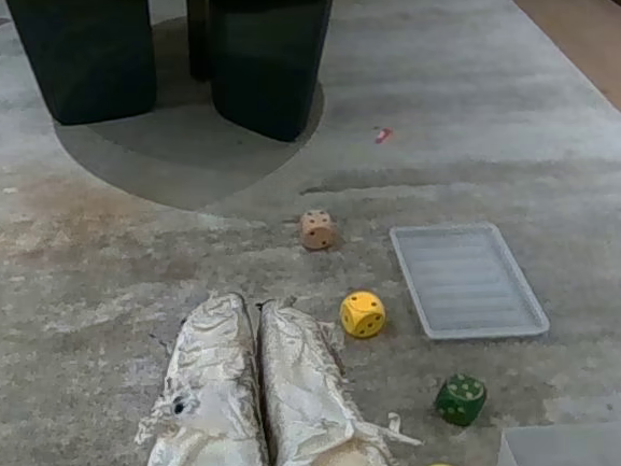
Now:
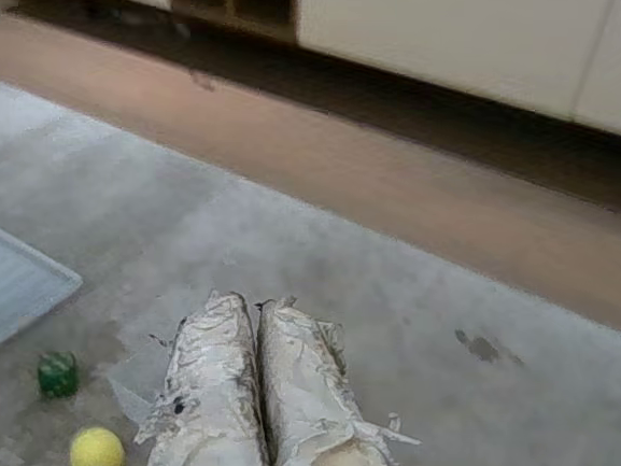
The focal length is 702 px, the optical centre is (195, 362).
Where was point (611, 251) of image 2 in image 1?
out of view
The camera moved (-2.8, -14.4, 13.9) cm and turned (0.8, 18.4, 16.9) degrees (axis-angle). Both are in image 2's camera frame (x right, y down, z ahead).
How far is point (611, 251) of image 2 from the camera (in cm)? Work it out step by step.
Match in image 1: out of view, so can't triangulate
Depth ≈ 115.5 cm
